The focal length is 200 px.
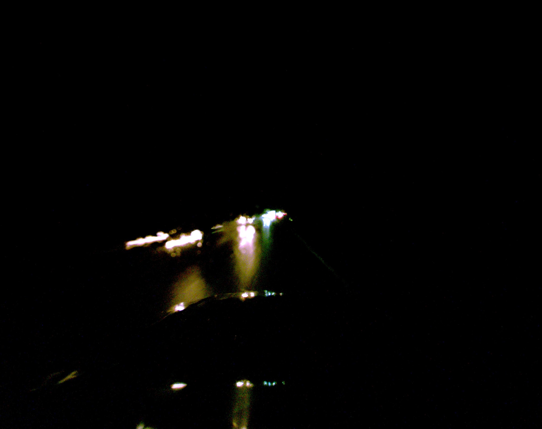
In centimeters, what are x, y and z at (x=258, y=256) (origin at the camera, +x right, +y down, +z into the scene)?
(-59, 157, 741)

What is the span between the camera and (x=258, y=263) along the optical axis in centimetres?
654

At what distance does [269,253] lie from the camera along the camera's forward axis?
806cm

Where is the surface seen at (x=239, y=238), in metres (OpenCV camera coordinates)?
(-2.16, 1.56, 12.55)

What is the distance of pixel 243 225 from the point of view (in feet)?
96.8

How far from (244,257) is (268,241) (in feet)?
13.9

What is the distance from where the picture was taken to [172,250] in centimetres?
779

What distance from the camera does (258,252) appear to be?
26.5ft

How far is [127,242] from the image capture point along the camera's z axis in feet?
37.5

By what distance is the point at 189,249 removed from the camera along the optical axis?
311 inches

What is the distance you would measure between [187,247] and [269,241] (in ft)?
15.0

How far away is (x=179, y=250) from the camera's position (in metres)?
7.83

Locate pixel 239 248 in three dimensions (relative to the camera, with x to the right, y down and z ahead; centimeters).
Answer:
(-160, 155, 912)

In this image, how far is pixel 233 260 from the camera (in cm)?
676
